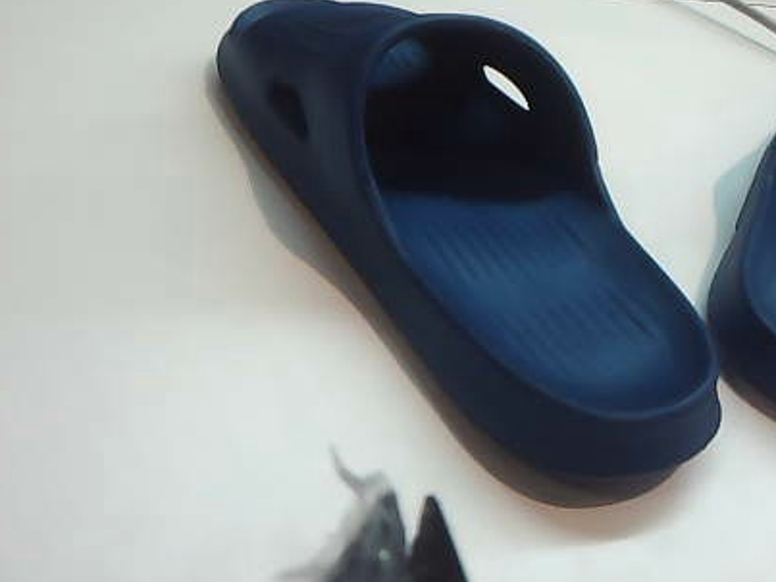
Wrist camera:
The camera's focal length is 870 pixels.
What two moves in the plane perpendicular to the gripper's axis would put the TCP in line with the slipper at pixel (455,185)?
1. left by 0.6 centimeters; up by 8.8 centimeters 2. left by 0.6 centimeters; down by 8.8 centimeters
2

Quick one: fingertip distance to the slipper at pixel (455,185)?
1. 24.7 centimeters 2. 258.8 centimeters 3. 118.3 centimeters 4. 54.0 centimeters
1

